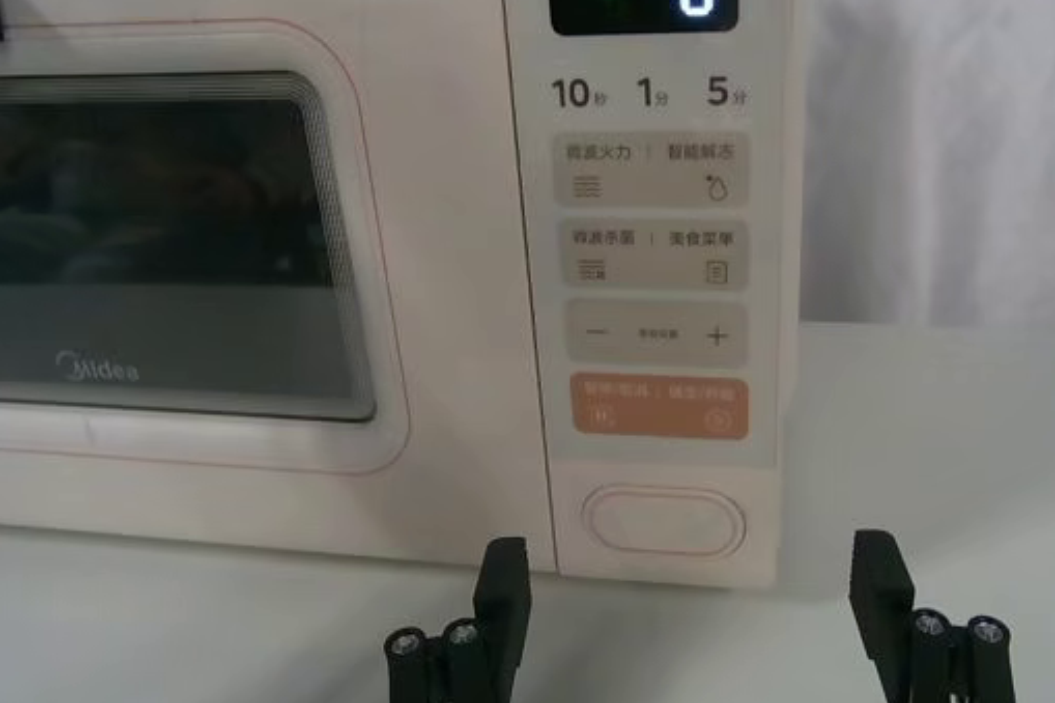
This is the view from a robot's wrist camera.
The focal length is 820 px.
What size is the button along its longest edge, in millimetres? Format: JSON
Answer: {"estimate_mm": 58}
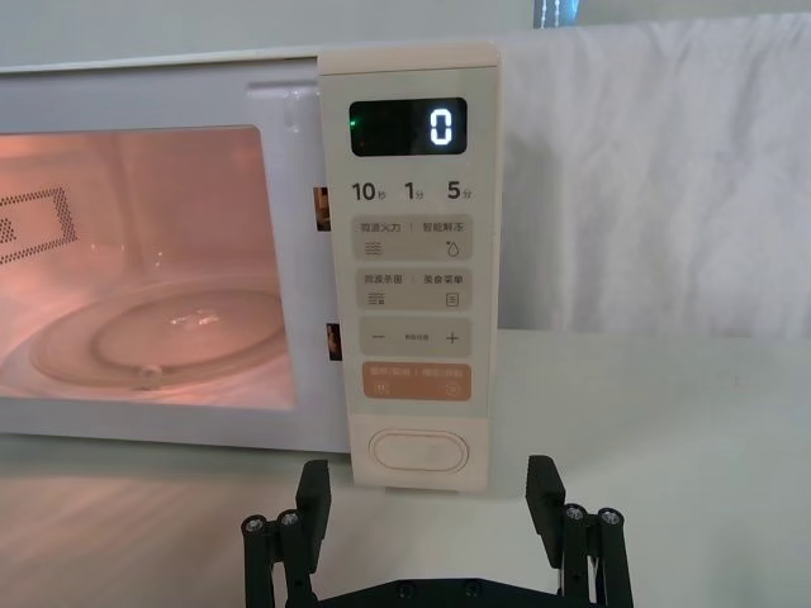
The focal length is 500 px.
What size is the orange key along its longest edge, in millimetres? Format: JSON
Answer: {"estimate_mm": 58}
